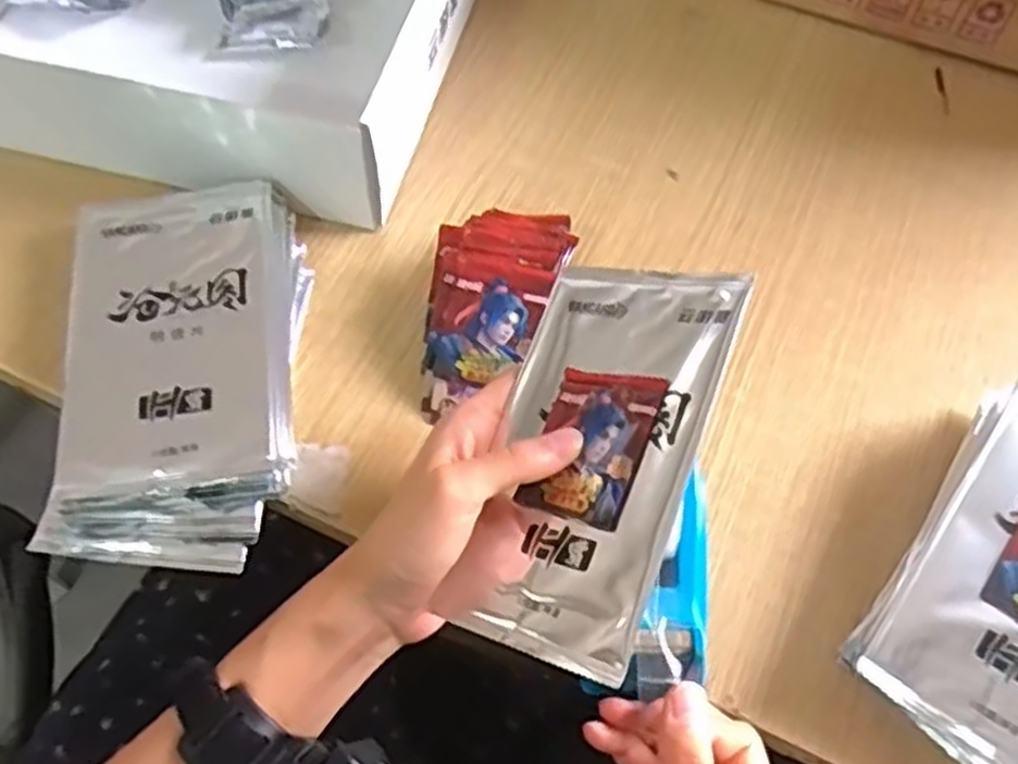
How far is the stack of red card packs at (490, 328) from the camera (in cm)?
47.5
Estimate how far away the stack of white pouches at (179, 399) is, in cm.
45.1
